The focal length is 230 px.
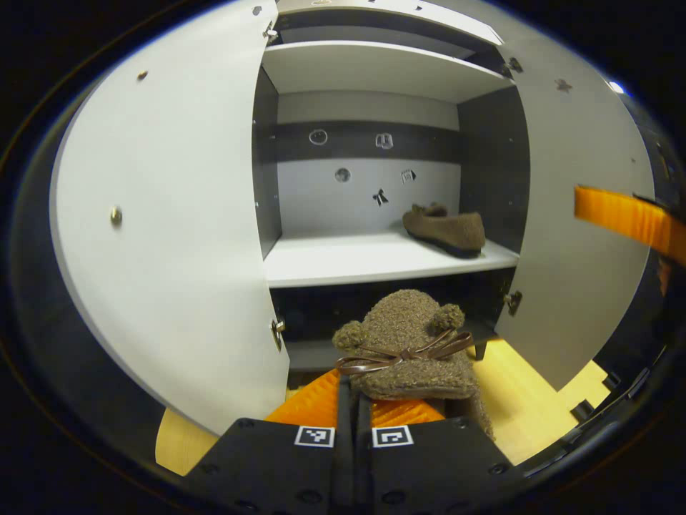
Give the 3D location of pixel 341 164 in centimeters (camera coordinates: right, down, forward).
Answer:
(-0.5, -26.0, 52.0)

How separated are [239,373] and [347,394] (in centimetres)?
14.0

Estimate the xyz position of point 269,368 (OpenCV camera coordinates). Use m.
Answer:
(-0.102, 0.170, 0.267)

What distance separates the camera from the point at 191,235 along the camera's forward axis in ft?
0.447

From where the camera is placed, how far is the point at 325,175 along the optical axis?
1.738 feet

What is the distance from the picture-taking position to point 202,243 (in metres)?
0.153

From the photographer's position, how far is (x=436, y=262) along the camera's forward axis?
0.369 meters

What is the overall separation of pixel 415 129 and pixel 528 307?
539 millimetres

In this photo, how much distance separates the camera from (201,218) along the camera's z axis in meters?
0.150

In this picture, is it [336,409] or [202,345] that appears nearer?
[336,409]

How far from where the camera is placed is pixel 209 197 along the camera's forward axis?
6.29 inches

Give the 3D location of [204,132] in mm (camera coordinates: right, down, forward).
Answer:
(-114, -114, 134)

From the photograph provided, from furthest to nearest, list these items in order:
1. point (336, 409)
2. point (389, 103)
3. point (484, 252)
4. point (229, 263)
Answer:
point (389, 103), point (484, 252), point (229, 263), point (336, 409)

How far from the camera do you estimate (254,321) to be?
0.248 m

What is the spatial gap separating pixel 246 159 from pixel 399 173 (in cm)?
41.4

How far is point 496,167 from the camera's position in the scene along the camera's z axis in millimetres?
383

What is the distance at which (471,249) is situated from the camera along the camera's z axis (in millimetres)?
354

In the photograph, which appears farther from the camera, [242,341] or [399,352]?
[242,341]

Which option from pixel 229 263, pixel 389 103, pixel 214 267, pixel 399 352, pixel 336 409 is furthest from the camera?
pixel 389 103

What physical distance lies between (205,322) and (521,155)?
539 millimetres

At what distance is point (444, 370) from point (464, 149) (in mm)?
624

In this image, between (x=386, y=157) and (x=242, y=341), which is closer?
(x=242, y=341)

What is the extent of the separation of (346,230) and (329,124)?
0.315 metres
